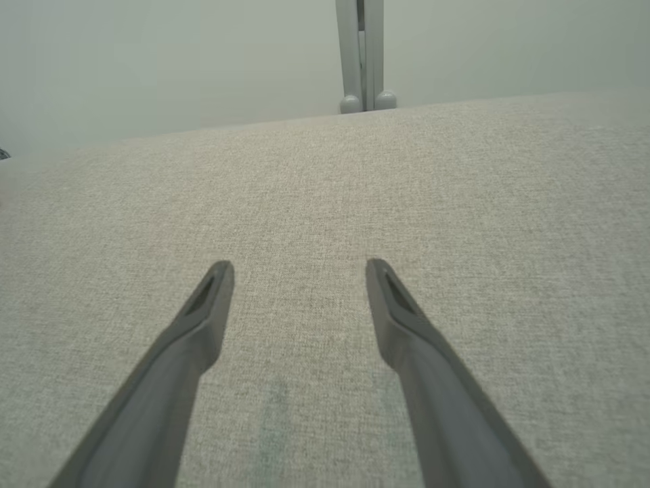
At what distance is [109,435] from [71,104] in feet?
3.13

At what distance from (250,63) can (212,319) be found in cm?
69.1

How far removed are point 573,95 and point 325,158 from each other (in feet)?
0.76

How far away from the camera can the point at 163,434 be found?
0.06 metres

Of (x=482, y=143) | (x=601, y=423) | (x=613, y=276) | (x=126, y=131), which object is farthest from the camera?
(x=126, y=131)

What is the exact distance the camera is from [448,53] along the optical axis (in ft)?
2.01

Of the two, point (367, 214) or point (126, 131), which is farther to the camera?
point (126, 131)

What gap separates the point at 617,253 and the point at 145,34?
0.79 meters

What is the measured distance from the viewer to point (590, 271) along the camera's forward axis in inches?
6.73

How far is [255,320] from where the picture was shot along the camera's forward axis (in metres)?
0.17

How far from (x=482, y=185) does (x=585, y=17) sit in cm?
55.5

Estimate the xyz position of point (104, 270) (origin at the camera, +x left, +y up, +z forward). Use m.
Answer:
(0.148, -0.018, 0.209)

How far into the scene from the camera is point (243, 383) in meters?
0.15

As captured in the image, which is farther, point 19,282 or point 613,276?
point 19,282

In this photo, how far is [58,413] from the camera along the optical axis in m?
0.15

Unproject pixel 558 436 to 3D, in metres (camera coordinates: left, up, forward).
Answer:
(-0.084, -0.069, 0.126)

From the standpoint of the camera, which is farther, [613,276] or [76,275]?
[76,275]

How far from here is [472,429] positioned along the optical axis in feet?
0.21

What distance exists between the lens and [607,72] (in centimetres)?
60.1

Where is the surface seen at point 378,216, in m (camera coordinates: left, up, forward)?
(-0.033, 0.017, 0.212)

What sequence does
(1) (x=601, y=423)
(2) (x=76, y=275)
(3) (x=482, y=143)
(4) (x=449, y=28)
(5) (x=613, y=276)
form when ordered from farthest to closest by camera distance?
(4) (x=449, y=28)
(3) (x=482, y=143)
(2) (x=76, y=275)
(5) (x=613, y=276)
(1) (x=601, y=423)

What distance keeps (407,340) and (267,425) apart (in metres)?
0.09

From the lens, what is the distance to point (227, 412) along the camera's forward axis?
141 mm
